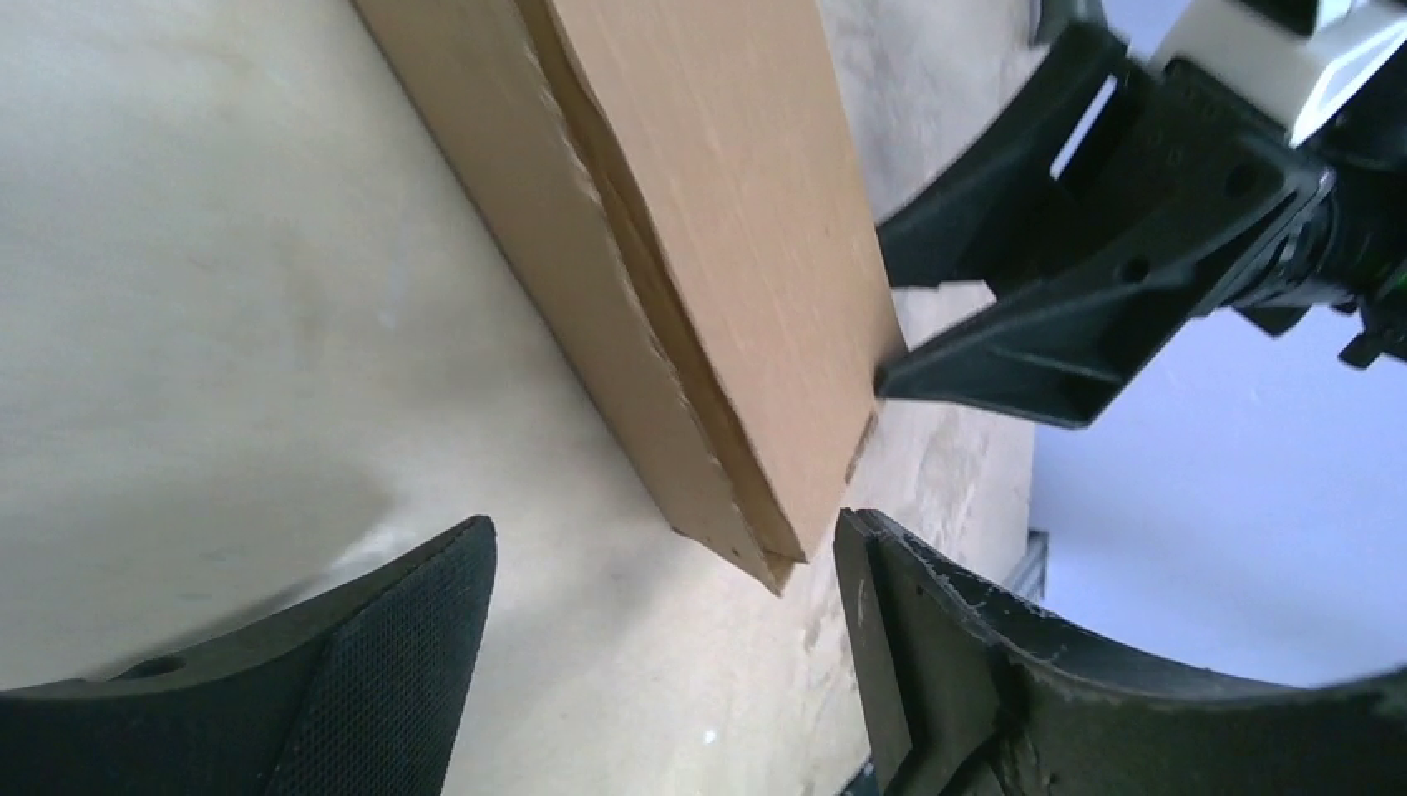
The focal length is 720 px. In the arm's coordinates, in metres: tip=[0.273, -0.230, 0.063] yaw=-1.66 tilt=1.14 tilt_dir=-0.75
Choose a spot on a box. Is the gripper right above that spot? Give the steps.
Box: pixel (637, 120)
Going straight down, the gripper lands at: (511, 493)
Gap right in the picture ≈ -0.015 m (as if seen from straight overhead; perspective puts the point's pixel right of the landing spot)
Gap up in the picture ≈ 0.078 m
Picture right, in the arm's axes = (cos(yaw), sin(yaw)) = (cos(-1.66), sin(-1.66)) = (-0.089, -0.996)
Picture up, in the arm's axes = (-sin(yaw), cos(yaw)) = (0.996, -0.089)
Move = gap right · picture right + gap up · picture up = -0.015 · (-0.089, -0.996) + 0.078 · (0.996, -0.089) = (0.079, 0.008) m
Target = tip + move = (0.273, -0.230) + (0.079, 0.008) = (0.352, -0.222) m
Distance to move = √(0.079² + 0.008²) = 0.079 m
Lined up (within 0.02 m)? 0.079 ≥ 0.02, so no
